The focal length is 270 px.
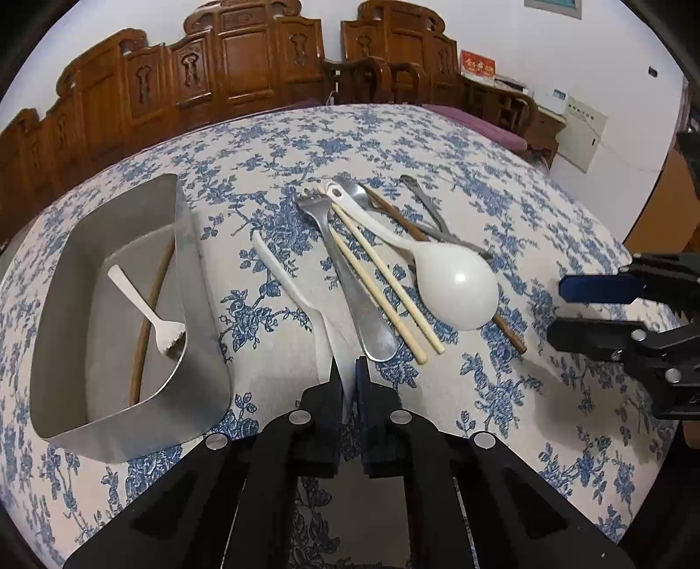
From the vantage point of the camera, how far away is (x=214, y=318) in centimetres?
15.6

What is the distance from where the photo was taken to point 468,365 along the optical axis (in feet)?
0.469

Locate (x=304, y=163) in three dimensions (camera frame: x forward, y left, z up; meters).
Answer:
(0.294, 0.054, 0.163)

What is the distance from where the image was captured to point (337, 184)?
23.1cm

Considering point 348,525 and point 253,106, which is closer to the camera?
point 348,525

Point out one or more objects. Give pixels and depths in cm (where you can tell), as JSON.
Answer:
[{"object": "small white fork", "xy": [145, 306], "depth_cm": 14.7}, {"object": "metal tray", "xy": [192, 262]}, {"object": "large white ladle", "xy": [455, 288], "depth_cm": 15.4}, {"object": "metal spoon", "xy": [354, 285], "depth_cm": 17.4}, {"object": "small white spoon", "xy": [281, 275], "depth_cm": 17.7}]

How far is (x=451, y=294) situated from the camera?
0.504 ft

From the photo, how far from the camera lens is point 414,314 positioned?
16.0 cm

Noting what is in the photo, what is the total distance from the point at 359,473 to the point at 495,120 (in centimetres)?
152.6

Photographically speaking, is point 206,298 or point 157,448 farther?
point 206,298

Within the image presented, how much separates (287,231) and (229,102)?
3.598 ft

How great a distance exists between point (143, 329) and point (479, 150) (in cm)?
52.2

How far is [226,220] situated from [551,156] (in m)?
1.871

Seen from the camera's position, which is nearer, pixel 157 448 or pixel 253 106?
pixel 157 448

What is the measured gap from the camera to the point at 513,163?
0.372m

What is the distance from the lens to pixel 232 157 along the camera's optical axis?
0.318 metres

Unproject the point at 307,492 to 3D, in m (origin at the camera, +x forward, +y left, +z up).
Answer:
(0.099, 0.019, -0.090)

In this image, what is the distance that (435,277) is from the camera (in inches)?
6.21
